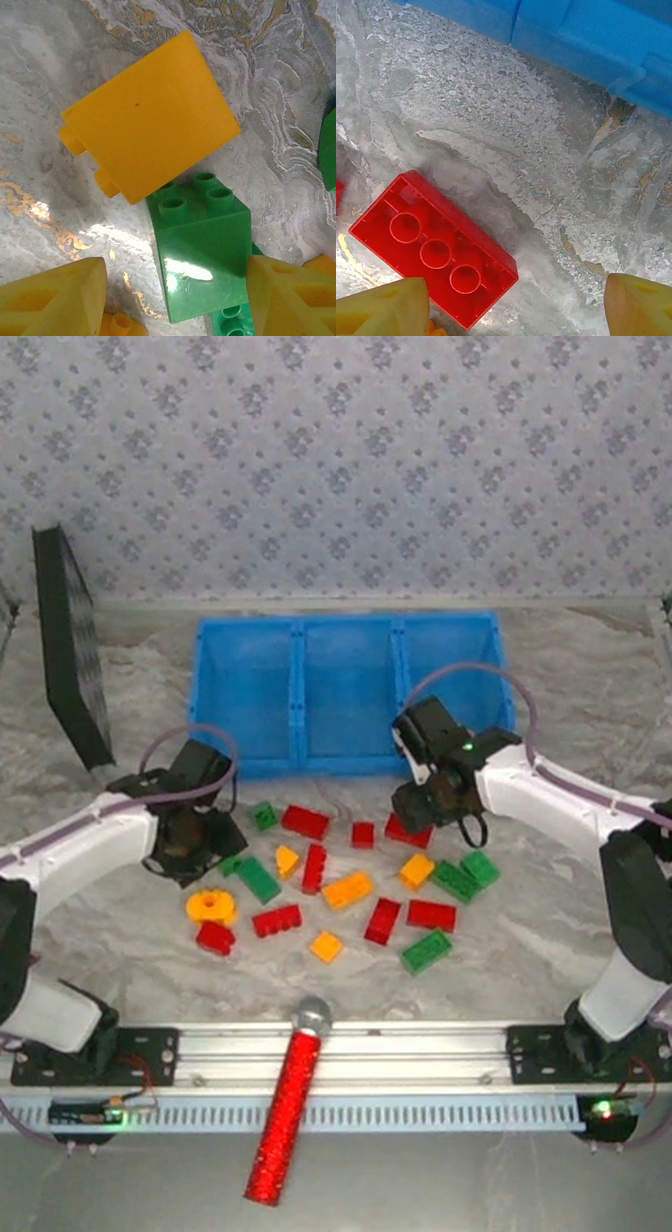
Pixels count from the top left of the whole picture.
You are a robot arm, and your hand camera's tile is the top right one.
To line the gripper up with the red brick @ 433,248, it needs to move 3 cm to the left.
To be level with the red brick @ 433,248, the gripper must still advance 3 cm.
